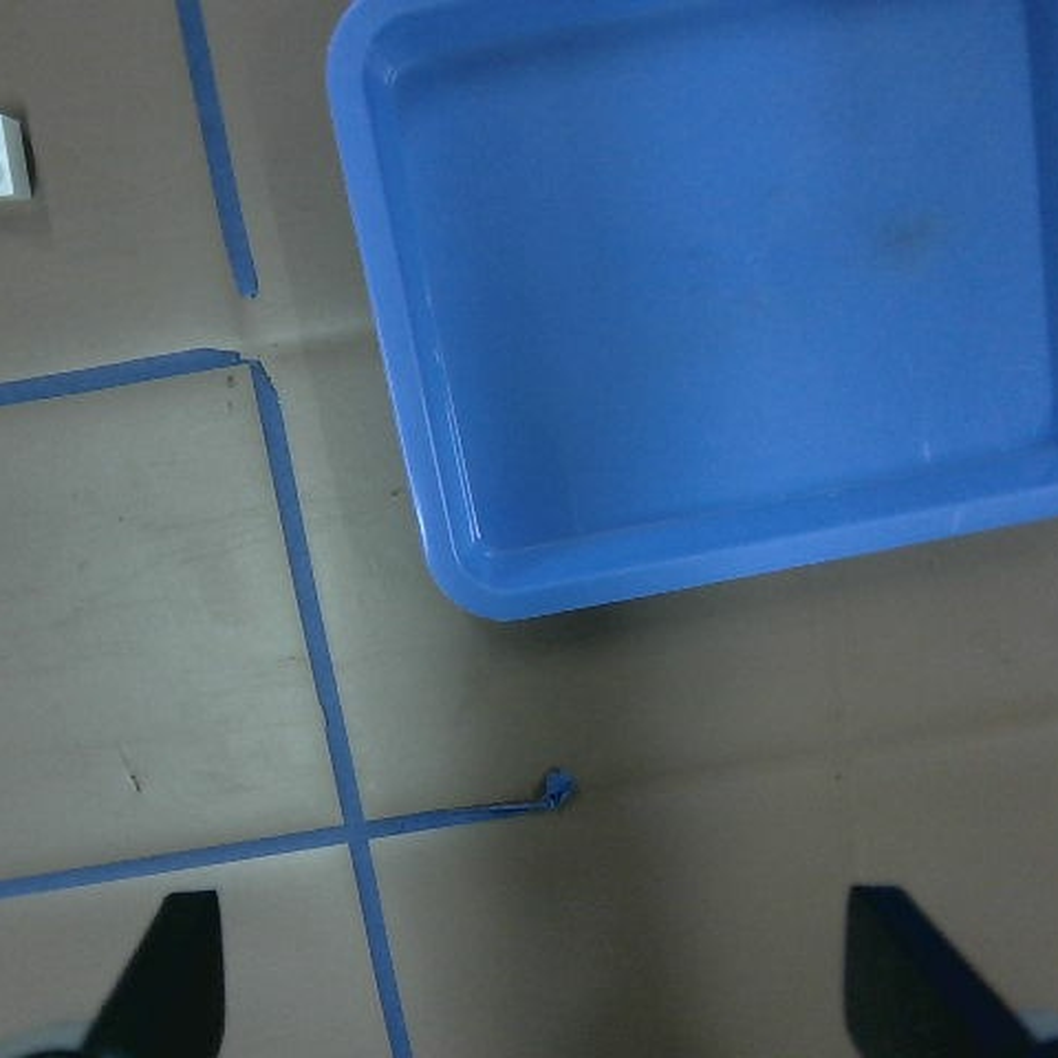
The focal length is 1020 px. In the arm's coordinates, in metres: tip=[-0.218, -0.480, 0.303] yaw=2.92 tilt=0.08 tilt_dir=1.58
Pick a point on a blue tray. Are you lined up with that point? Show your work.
Blue tray: at (754, 285)
Going straight down, the gripper lands at: (478, 527)
Gap right in the image ≈ 0.124 m
Gap up in the image ≈ 0.107 m
Image right, in the arm's axes = (cos(yaw), sin(yaw)) = (cos(2.92), sin(2.92)) = (-0.976, 0.220)
Image up, in the arm's axes = (-sin(yaw), cos(yaw)) = (-0.220, -0.976)
Move = gap right · image right + gap up · image up = 0.124 · (-0.976, 0.220) + 0.107 · (-0.220, -0.976) = (-0.145, -0.077) m
Goal = tip + move = (-0.218, -0.480) + (-0.145, -0.077) = (-0.363, -0.557) m
Distance to move = √((-0.145)² + (-0.077)²) = 0.164 m
Lined up (within 0.02 m)? 0.164 ≥ 0.02, so no
